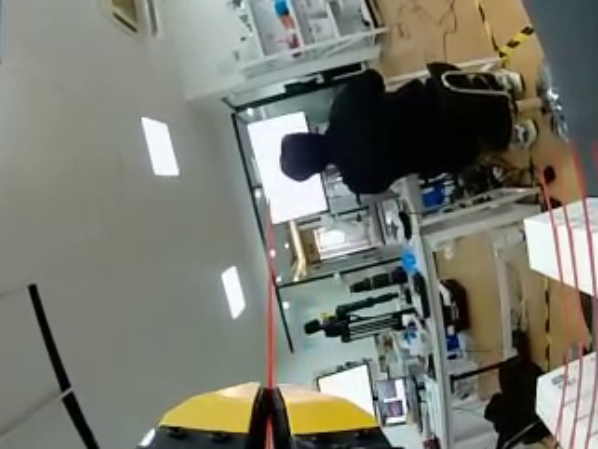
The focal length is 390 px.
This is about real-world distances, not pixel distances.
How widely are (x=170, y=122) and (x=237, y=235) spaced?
2212 millimetres

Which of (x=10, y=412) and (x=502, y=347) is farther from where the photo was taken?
(x=502, y=347)

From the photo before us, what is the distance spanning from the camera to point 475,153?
1.440 meters

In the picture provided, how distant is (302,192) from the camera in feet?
7.584

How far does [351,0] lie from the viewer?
13.567 feet

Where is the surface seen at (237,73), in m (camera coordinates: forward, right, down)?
(4.622, -0.751, -1.889)

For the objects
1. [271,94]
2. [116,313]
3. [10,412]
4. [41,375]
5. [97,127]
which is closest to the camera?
[10,412]

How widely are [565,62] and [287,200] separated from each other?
1.983 meters

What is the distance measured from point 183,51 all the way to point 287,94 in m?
1.782

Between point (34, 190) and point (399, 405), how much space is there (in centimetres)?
265.0

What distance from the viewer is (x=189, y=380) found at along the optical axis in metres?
3.178

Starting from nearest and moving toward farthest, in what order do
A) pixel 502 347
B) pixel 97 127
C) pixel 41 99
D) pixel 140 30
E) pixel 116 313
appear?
pixel 41 99 → pixel 116 313 → pixel 97 127 → pixel 502 347 → pixel 140 30

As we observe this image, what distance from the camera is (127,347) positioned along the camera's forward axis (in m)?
2.407

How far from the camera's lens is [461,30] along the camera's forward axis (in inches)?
84.92

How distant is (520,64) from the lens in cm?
161.6

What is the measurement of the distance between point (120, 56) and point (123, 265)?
195.0 centimetres

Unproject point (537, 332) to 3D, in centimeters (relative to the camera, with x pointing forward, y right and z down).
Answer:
(208.4, 151.4, 68.0)

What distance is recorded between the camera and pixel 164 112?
3943 mm

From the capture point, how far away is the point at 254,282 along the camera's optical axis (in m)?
6.124

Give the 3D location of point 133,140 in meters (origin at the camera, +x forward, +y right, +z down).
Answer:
(3.156, -1.438, -0.732)

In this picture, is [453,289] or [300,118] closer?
[300,118]

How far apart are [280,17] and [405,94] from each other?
3.537 m

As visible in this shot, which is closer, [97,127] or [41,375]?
[41,375]
